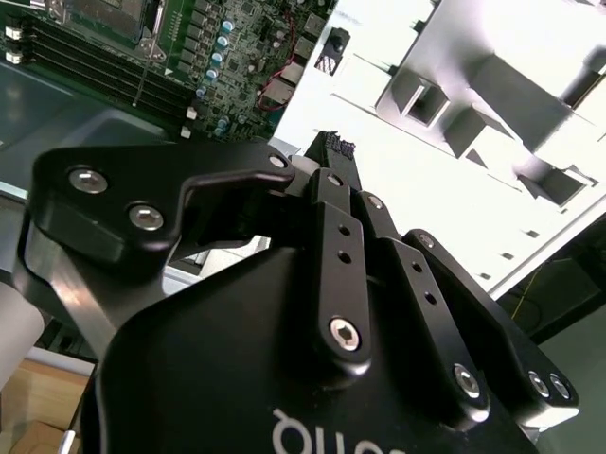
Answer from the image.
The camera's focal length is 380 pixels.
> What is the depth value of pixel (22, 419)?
Roughly 1.067 m from the viewpoint.
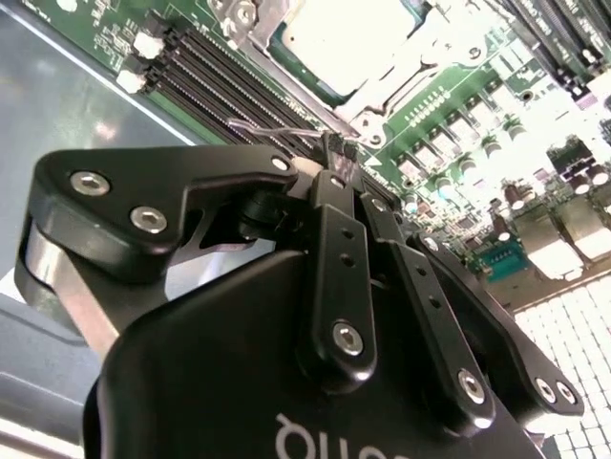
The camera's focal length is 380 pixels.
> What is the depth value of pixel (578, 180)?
Roughly 0.181 m from the viewpoint.
